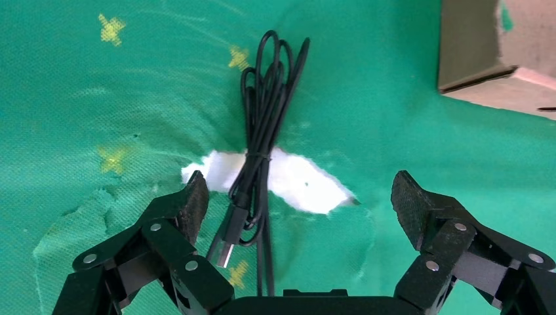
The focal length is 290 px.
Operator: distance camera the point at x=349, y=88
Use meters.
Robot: 0.217 m
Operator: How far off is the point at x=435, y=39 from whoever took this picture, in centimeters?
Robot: 24.0 cm
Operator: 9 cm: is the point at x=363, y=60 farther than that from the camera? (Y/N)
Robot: Y
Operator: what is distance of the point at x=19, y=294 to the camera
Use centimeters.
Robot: 15.8 cm
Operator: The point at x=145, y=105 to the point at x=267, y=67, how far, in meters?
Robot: 0.083 m
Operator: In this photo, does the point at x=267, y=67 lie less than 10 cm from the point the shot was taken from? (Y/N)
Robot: N
